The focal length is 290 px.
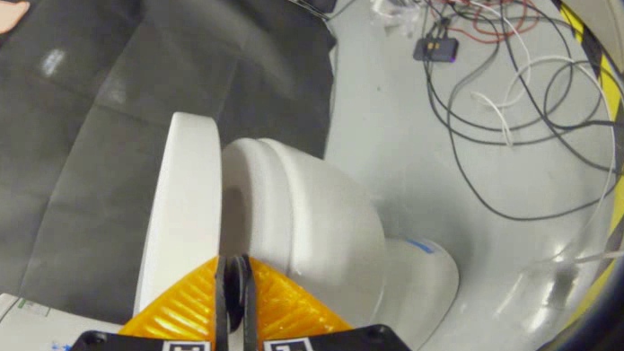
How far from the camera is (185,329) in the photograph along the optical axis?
7.6 centimetres

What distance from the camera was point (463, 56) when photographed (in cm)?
48.2

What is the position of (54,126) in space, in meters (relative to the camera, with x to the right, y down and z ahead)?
(-0.581, -0.119, 0.474)

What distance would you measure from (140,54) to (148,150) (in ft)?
1.023

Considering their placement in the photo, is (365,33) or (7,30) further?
(365,33)

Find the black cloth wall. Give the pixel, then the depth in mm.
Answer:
(155, 46), 642 mm

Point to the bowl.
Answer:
(317, 225)

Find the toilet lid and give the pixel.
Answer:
(182, 207)

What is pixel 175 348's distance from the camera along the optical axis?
0.202 feet

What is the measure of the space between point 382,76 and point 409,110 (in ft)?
0.553

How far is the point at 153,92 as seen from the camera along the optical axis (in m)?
0.625

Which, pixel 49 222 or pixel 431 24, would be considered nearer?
pixel 49 222

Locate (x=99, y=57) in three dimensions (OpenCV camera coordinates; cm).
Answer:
(-52.6, -34.6, 54.4)

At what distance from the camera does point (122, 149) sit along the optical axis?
0.569 meters

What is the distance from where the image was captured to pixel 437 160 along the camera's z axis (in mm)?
515

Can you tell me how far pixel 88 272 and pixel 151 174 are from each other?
0.312 m

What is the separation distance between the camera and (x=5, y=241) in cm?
37.3

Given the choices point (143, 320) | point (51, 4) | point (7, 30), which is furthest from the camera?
point (51, 4)

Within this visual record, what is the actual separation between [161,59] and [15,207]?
58.4 centimetres

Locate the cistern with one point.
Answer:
(10, 350)

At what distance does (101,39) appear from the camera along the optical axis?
1.789 ft
